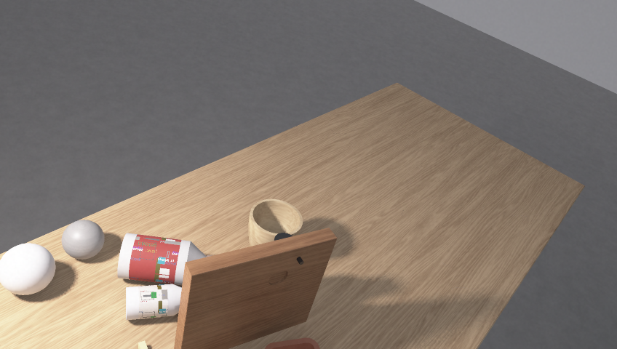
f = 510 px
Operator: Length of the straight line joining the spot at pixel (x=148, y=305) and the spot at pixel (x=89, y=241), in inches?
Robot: 5 in
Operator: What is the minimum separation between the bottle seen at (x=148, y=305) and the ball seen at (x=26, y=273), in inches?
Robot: 4 in
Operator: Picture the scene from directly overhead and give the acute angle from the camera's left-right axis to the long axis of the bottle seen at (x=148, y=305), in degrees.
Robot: 17°
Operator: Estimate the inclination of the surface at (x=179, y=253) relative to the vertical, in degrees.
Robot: 70°
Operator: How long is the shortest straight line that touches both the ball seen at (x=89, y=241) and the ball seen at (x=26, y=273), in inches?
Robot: 1 in
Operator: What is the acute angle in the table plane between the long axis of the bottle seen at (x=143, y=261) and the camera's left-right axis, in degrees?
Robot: 3°
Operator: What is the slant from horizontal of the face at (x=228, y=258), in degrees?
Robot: 0°
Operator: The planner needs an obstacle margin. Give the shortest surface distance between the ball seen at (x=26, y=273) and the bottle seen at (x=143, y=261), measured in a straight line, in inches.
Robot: 3 in
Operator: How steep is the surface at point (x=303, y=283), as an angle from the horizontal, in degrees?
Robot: 90°
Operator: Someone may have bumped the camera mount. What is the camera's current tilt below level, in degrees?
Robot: 36°
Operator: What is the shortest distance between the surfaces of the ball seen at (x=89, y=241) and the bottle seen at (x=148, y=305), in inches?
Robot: 3 in
